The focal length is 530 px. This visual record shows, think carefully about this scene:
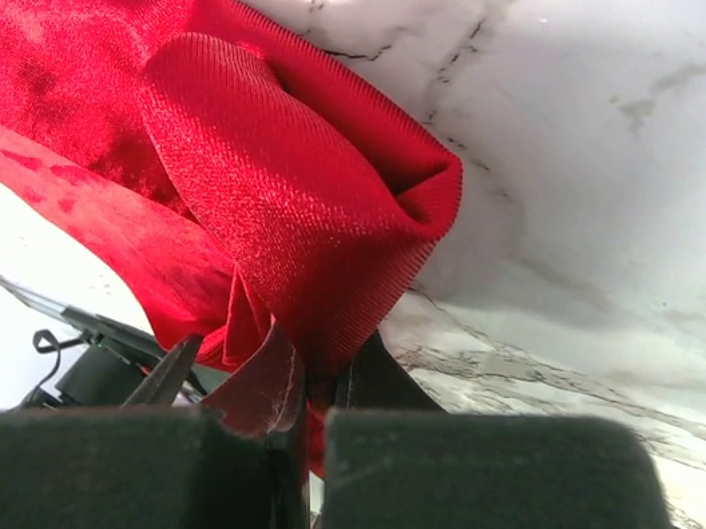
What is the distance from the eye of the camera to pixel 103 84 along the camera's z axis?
4.89 inches

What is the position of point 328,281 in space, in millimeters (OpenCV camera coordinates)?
(-4, 3, 88)

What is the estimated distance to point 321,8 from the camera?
0.088 metres

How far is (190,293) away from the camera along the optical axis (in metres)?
0.243

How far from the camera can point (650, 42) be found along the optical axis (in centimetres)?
6.6

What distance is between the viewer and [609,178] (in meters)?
0.085

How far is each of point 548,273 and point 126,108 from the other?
0.357ft

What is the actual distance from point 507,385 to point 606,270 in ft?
0.232

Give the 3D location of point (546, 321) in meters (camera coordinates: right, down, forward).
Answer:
(0.046, 0.014, 0.126)

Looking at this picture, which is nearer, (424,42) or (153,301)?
(424,42)

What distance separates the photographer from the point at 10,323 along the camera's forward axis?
678 millimetres

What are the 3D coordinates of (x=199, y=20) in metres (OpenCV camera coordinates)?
(-0.029, -0.045, 0.096)

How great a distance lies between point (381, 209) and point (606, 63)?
3.8 centimetres

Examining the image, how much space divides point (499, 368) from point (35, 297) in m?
0.603

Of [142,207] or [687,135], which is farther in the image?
[142,207]

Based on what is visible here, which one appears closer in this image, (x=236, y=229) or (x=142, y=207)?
(x=236, y=229)

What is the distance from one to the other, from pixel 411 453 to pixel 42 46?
0.133m

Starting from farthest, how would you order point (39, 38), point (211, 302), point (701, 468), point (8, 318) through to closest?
point (8, 318), point (211, 302), point (701, 468), point (39, 38)

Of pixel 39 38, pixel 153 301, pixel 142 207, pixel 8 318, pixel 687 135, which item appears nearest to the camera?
pixel 687 135

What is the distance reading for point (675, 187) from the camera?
0.081 meters

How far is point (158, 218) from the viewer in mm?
188

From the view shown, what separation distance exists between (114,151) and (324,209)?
0.319 ft

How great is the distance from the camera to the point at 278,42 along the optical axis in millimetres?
92
